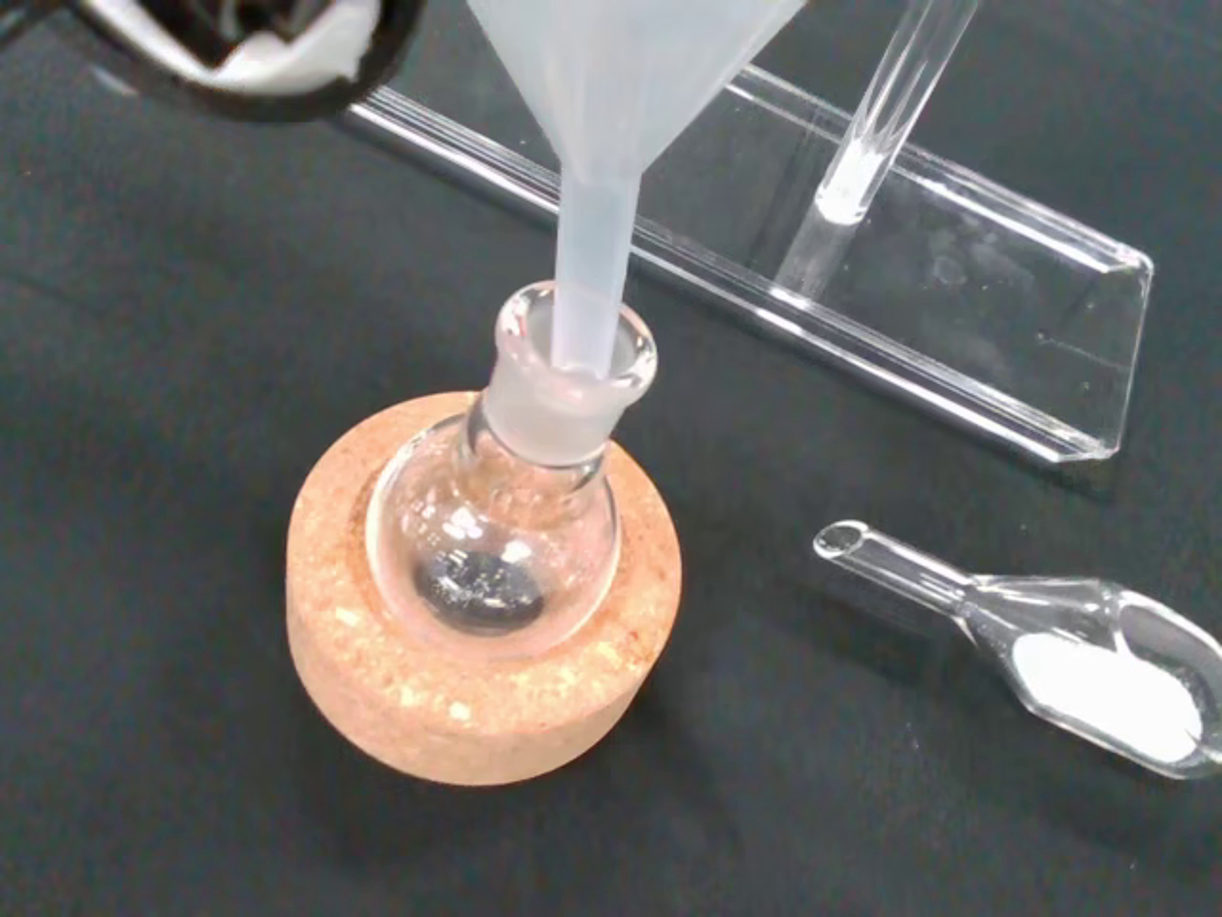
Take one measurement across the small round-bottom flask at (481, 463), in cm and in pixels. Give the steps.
Real size ≈ 4.0 cm
Edge pixels: (403, 448), (609, 489)
Size in the image = sqrt((609 - 403)^2 + (489 - 448)^2) = 210 px
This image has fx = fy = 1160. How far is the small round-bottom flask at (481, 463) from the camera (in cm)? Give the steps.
Depth = focal length * real size / size in the image = 1160 * 4.0 / 210 = 22.1 cm
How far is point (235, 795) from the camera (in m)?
0.22
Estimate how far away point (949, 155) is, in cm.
39.7
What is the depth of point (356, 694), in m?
0.21
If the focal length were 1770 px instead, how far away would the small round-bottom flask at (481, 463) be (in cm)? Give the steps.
Depth = focal length * real size / size in the image = 1770 * 4.0 / 210 = 33.7 cm
